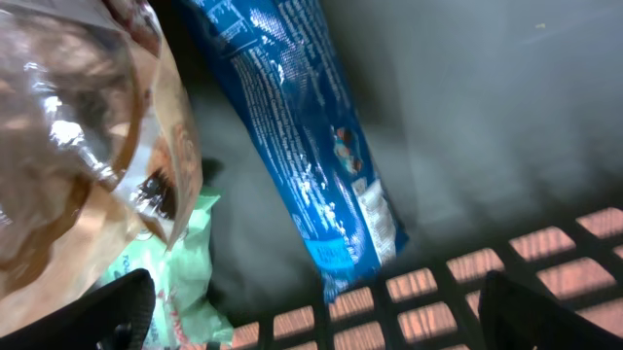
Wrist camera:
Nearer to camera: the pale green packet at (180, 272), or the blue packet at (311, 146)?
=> blue packet
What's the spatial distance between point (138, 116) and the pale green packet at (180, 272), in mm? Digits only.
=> 90
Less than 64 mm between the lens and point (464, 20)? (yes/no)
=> No
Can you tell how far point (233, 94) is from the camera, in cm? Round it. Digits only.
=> 13
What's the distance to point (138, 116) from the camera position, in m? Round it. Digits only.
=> 0.11
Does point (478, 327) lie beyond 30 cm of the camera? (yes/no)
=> No
